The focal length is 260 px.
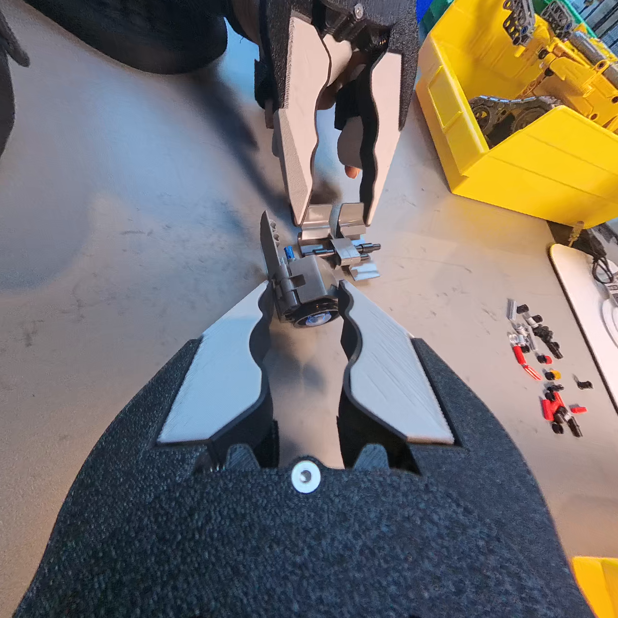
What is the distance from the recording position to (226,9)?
18.0 centimetres

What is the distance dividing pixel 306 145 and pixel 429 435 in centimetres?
16.1

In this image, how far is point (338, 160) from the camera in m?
0.243

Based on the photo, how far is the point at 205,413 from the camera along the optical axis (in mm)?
68

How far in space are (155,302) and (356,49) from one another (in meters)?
0.202

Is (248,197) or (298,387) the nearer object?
(298,387)

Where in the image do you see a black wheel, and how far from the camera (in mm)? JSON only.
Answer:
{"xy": [314, 317], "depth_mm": 146}

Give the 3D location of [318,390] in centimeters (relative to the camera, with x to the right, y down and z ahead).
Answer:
(0.6, 4.9, 15.6)

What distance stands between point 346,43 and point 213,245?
0.498 ft

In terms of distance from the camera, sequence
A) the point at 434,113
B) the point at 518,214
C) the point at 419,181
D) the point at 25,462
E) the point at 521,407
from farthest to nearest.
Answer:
the point at 518,214 > the point at 434,113 > the point at 419,181 > the point at 521,407 > the point at 25,462

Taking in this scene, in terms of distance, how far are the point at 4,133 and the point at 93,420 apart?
14.7 centimetres

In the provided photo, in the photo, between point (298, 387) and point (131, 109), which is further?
point (131, 109)

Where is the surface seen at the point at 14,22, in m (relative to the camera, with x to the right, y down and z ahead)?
(-0.197, -0.192, 0.173)

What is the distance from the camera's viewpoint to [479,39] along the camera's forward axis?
1.030 feet

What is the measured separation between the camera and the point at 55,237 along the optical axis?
0.136m

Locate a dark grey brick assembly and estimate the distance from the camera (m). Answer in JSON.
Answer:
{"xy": [306, 284], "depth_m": 0.136}

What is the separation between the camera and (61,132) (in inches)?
6.21

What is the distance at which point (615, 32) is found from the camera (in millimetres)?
3306

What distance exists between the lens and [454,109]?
27.0 centimetres
